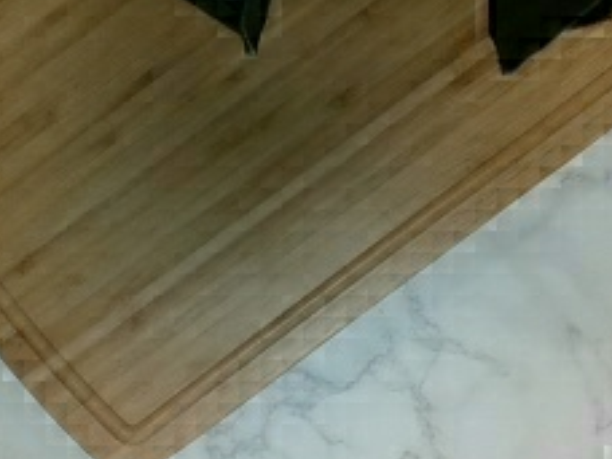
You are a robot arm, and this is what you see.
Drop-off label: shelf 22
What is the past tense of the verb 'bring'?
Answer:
The past tense of 'bring' is 'brought'.
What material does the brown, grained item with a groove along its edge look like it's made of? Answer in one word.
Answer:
Wood
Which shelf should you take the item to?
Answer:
It should go to shelf 22.
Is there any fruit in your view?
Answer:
No, there's no fruit.
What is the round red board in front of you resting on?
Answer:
The board is brown with straight edges, on a marbled surface.
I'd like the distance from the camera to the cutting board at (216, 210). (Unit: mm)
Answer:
436
